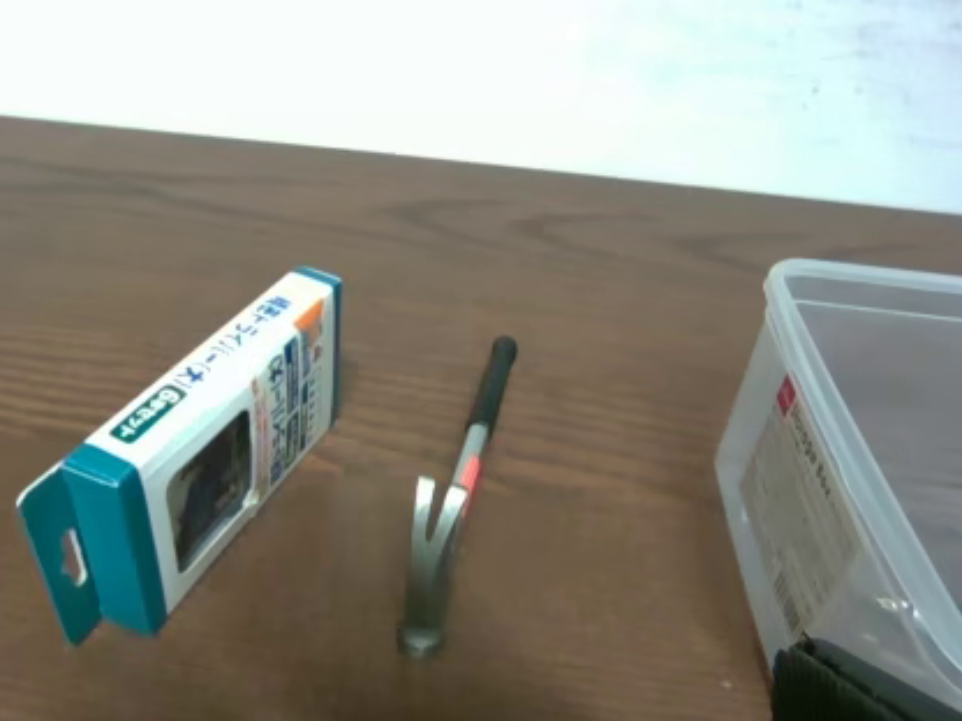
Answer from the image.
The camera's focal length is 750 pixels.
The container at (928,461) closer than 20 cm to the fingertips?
No.

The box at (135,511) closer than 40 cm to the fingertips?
Yes.

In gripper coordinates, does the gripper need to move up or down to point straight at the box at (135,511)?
Down.

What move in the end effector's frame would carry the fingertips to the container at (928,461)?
23.7 cm right, 9.2 cm down, 22.1 cm forward.

